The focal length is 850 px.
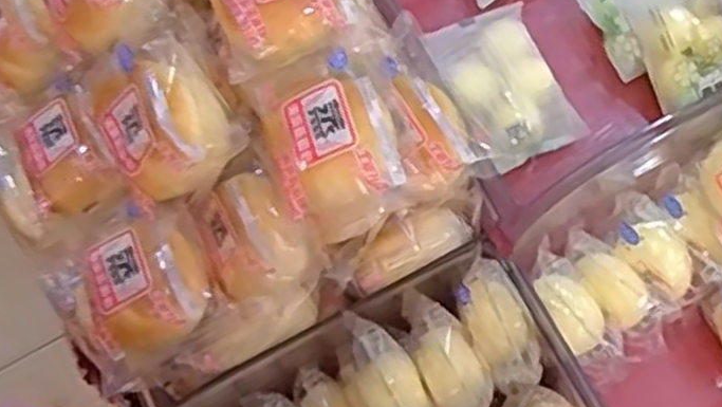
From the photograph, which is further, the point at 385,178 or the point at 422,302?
the point at 422,302

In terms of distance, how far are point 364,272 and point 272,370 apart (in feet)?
0.363

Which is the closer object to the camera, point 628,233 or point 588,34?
point 628,233

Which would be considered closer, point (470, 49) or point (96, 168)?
point (96, 168)

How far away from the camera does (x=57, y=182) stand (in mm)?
570

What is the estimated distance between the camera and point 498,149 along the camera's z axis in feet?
2.110

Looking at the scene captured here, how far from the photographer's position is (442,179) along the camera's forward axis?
538 mm

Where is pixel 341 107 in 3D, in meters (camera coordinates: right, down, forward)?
(-0.010, -0.054, 0.477)

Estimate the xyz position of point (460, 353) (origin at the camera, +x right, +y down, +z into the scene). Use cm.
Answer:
(6.6, 10.0, 56.3)

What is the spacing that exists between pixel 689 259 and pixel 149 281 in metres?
0.350

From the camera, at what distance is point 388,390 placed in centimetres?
55.3

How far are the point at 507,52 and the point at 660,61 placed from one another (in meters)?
0.117

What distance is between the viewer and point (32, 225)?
0.603 metres

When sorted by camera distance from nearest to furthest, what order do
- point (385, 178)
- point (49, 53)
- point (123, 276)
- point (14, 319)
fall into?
point (385, 178) < point (123, 276) < point (49, 53) < point (14, 319)

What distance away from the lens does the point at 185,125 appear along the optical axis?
1.582 ft

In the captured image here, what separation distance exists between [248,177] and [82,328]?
163mm

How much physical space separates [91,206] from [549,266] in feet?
0.988

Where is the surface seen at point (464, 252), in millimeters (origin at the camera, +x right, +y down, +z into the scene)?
(72, 34, 582)

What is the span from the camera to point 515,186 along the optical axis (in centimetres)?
65.1

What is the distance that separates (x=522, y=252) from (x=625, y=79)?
20.4 centimetres

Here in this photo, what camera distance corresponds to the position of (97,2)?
528mm

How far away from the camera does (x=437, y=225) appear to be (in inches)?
23.12

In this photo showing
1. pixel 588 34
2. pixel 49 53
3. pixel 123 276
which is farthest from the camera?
pixel 588 34
